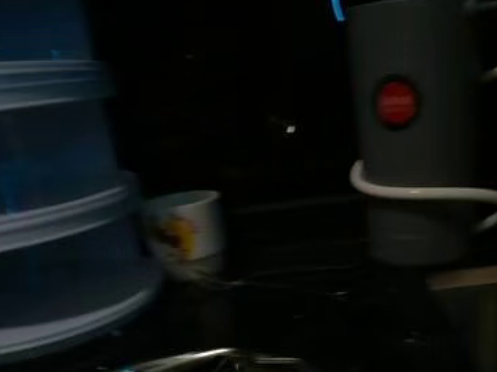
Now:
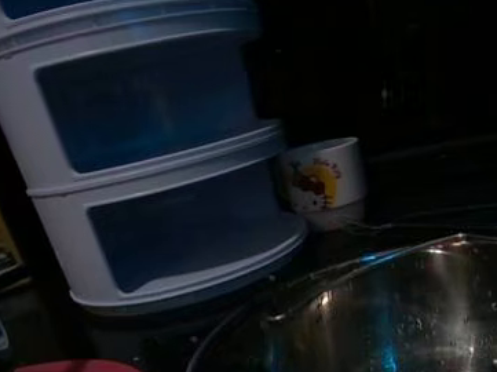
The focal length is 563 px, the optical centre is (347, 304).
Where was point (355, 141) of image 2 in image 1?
[216, 196]
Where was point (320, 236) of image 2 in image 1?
[178, 285]
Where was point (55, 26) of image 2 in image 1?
out of view
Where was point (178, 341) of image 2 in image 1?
out of view
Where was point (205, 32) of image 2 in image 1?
[50, 100]
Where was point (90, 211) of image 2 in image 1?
out of view
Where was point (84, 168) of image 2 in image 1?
out of view
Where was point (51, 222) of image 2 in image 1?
out of view
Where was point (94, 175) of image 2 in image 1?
out of view
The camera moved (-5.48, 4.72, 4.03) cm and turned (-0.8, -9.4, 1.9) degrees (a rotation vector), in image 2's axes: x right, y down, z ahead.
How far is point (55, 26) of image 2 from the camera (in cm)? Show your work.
In image 1: out of view, so can't triangulate
Depth ≈ 38.2 cm
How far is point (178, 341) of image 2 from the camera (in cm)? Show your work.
In image 1: out of view, so can't triangulate
Depth ≈ 40.4 cm
